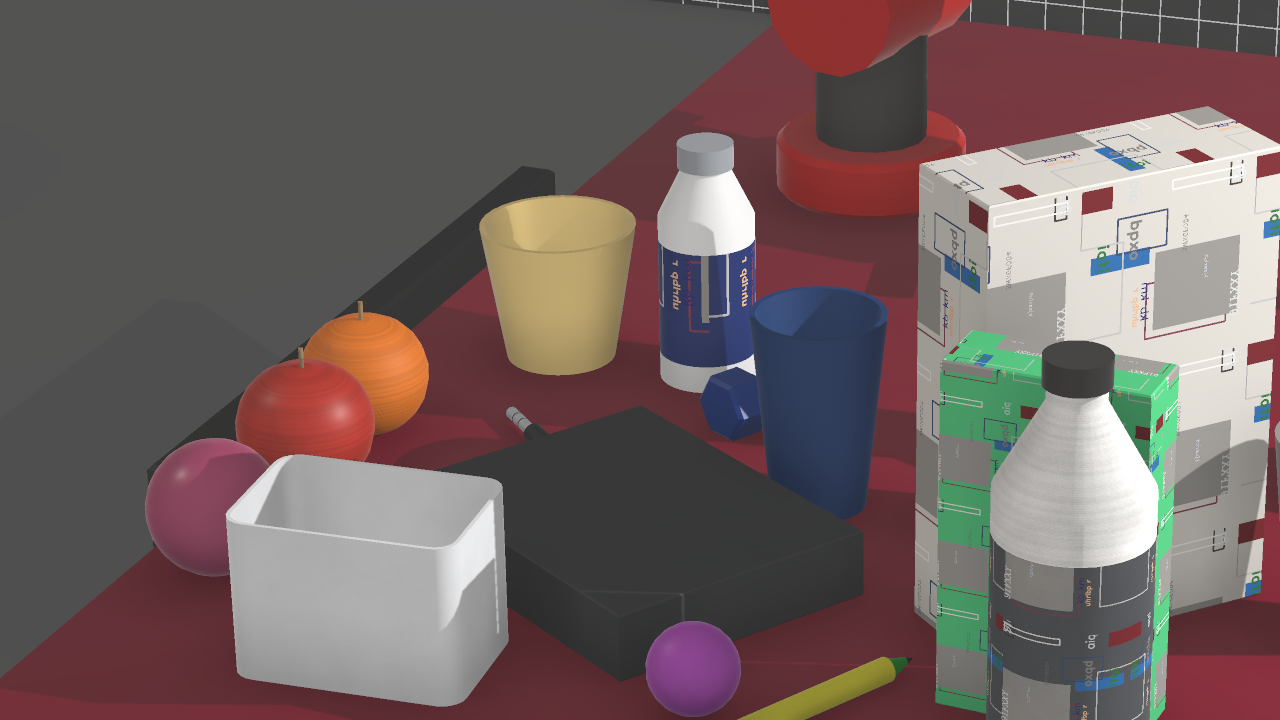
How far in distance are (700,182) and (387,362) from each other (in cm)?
19.1

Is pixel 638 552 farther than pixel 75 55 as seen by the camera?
No

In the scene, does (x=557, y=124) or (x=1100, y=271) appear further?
(x=557, y=124)

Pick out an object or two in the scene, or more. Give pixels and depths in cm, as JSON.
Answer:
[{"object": "ball", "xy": [693, 668], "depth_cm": 165.6}, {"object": "bottle", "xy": [1072, 555], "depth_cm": 154.4}]

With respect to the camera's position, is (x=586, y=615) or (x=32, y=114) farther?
(x=32, y=114)

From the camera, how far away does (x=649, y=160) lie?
91.38 inches

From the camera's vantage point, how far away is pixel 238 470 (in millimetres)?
1787

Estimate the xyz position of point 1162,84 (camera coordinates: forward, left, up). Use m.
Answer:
(2.428, -0.339, 0.179)

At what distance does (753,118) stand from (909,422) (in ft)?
1.535

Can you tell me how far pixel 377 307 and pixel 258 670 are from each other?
1574 mm

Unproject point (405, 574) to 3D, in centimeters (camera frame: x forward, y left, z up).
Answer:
(167.2, 10.5, -9.6)

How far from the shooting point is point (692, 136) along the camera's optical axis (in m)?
1.980

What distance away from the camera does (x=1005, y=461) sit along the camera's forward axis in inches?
61.78

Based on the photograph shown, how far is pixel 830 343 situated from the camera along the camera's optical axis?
180.7 cm

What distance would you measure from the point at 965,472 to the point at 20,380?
2657mm

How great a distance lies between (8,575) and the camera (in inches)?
146.64

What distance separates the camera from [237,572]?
1.700 m

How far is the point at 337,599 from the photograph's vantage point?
5.539 feet
